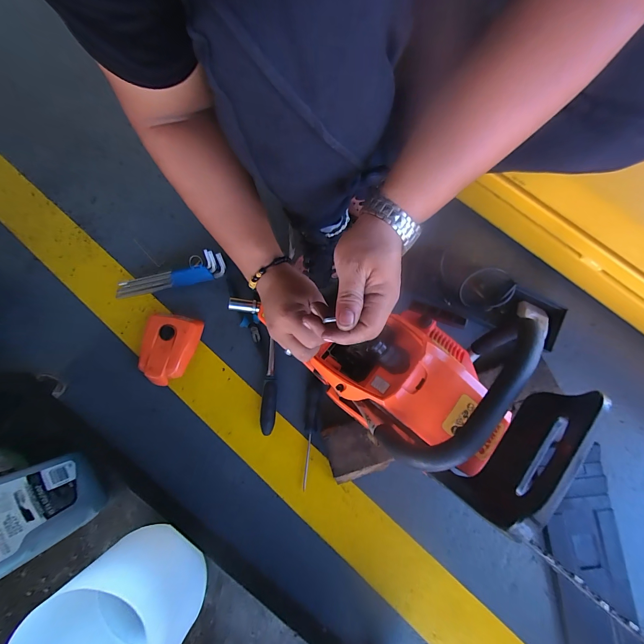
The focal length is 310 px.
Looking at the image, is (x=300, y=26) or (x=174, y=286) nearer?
(x=300, y=26)

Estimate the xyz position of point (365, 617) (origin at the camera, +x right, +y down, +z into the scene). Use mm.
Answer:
(71, 485, 502)

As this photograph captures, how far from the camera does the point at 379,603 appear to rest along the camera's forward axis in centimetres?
51.1

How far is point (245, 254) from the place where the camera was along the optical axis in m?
0.38

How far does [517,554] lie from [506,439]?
35.9 centimetres

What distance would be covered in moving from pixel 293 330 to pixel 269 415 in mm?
259

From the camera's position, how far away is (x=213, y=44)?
183 mm

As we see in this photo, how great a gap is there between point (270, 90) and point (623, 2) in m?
0.26

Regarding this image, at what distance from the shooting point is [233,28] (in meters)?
0.17

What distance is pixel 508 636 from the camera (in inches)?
19.91

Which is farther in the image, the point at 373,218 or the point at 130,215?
the point at 130,215

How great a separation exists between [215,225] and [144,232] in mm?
352

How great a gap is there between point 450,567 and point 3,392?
813 millimetres

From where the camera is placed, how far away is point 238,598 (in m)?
0.46

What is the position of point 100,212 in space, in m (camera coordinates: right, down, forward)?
(-0.466, -0.231, 0.641)

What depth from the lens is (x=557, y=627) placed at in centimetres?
49.6

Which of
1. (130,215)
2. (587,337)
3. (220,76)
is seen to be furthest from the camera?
(130,215)

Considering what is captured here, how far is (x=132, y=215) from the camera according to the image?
2.103 ft

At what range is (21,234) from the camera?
2.042ft

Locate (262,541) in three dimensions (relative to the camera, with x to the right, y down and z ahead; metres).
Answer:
(-0.100, 0.366, 0.508)

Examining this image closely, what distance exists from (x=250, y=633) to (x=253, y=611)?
1.23 inches

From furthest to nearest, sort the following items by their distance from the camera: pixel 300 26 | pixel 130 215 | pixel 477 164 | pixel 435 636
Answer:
pixel 130 215, pixel 435 636, pixel 477 164, pixel 300 26

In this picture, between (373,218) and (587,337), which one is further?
(587,337)
